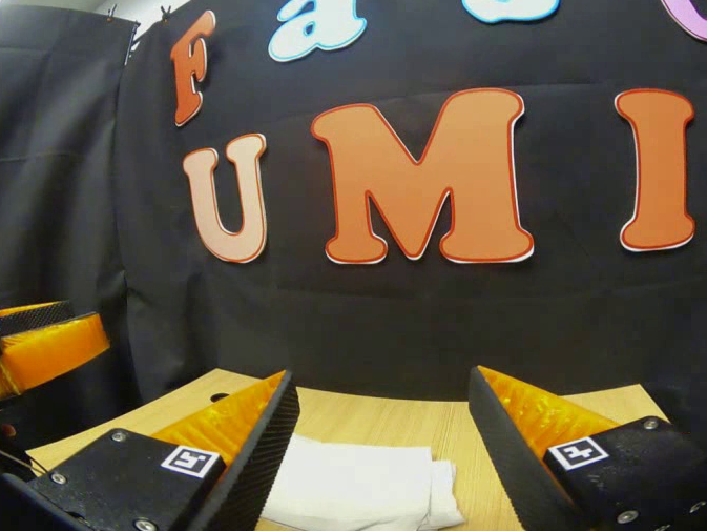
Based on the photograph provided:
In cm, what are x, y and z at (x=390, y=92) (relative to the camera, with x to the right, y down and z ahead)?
(5.6, -31.1, 46.9)

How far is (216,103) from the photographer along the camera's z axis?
60.6 cm

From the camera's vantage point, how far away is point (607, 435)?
6.9 centimetres

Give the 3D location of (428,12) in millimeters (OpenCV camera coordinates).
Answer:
(117, -470, 396)

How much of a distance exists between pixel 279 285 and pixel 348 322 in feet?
0.535

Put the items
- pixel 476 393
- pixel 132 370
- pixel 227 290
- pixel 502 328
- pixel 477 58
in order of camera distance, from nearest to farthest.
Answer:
1. pixel 476 393
2. pixel 477 58
3. pixel 502 328
4. pixel 227 290
5. pixel 132 370

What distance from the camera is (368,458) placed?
511mm

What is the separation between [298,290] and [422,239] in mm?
280

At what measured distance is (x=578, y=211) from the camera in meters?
0.438

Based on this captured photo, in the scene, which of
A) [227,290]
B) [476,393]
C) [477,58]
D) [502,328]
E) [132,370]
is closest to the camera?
[476,393]

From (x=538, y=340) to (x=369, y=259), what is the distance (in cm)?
35.8

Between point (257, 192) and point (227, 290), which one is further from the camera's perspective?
point (227, 290)

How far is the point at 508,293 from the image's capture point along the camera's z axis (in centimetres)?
52.3

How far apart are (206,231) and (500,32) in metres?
0.753

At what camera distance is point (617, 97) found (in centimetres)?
34.8

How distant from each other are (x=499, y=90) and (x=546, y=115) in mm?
86

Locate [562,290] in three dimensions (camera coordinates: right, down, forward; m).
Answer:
(0.350, 0.058, 0.491)

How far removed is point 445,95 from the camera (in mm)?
443

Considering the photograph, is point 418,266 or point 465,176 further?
point 418,266

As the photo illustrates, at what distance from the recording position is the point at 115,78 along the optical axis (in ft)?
2.307

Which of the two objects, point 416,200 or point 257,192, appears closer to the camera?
point 416,200

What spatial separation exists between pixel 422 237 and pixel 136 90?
3.007ft

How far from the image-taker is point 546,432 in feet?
0.291
